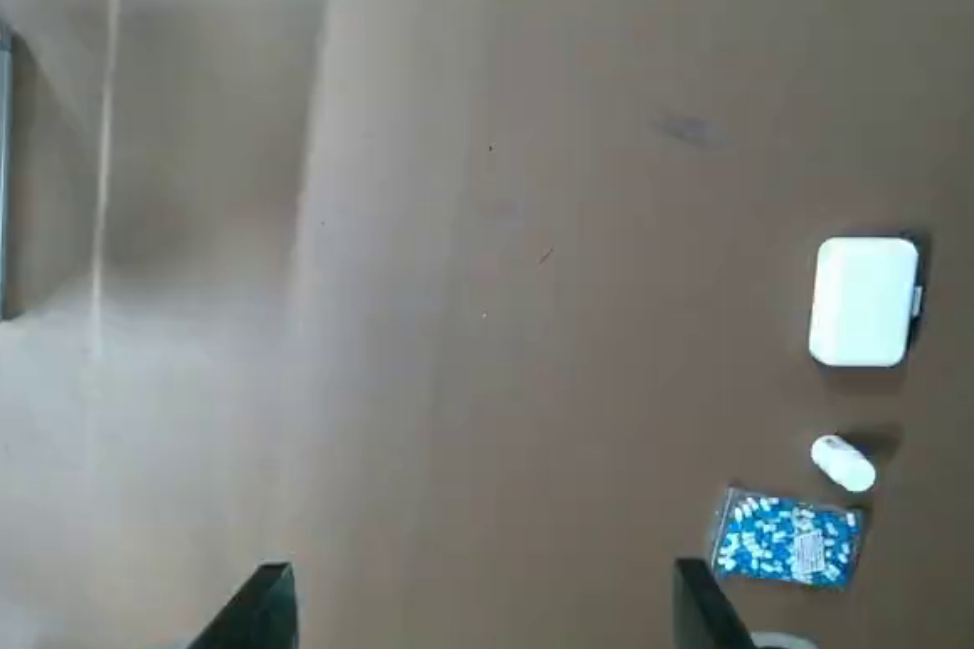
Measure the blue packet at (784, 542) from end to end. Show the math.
Physical size ≈ 13.8 cm
Edge pixels: (717, 530), (856, 555)
Apparent size = √((856 - 717)² + (555 - 530)²) = 141 px
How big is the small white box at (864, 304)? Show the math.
Physical size ≈ 10.7 cm
Edge pixels: (864, 237), (864, 365)
Apparent size = 365 - 237 = 128 px
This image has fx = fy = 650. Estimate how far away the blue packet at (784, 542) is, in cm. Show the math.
Depth = focal length × physical size / apparent size = 650 × 13.8 / 141 = 63.6 cm
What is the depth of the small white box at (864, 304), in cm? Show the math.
Depth = focal length × physical size / apparent size = 650 × 10.7 / 128 = 54.3 cm
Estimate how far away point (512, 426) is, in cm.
59.0
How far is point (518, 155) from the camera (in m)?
0.539
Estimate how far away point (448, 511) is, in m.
0.606
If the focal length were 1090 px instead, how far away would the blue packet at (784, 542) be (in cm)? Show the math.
Depth = focal length × physical size / apparent size = 1090 × 13.8 / 141 = 106.7 cm
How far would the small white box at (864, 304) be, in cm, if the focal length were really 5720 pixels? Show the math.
Depth = focal length × physical size / apparent size = 5720 × 10.7 / 128 = 478.2 cm
